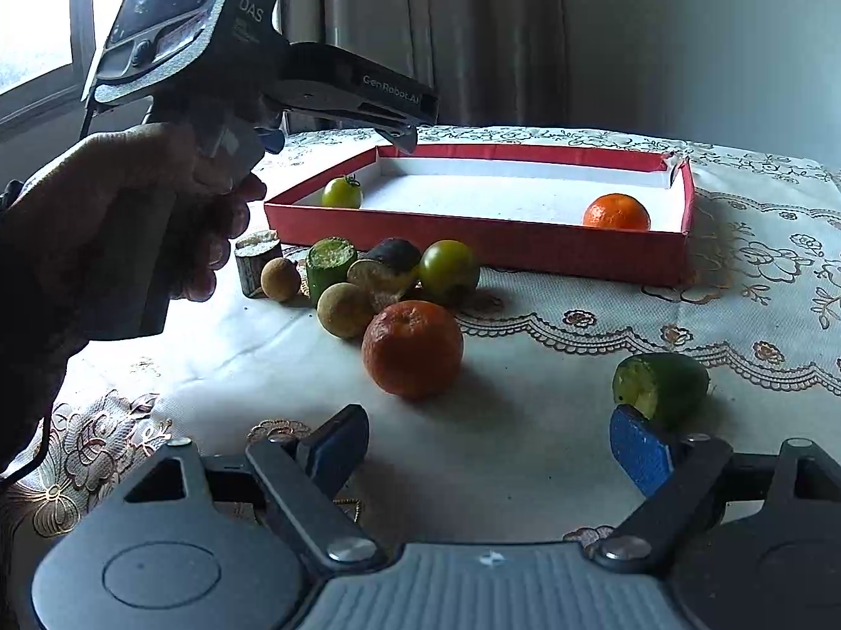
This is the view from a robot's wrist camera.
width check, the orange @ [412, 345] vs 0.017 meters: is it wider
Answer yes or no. yes
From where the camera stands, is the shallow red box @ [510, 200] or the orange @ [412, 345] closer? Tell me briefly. Closer: the orange
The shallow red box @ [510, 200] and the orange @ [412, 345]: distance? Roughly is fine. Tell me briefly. It's about 0.24 meters.
